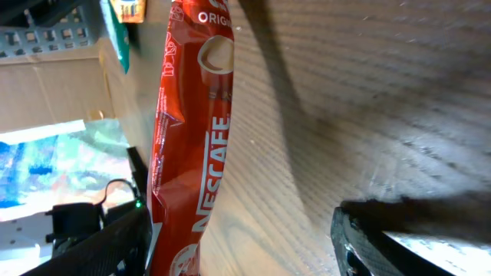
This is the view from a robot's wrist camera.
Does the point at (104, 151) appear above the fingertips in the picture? yes
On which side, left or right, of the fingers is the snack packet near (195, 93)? left
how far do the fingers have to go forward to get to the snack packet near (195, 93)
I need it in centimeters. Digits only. 1.1
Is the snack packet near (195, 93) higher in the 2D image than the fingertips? yes
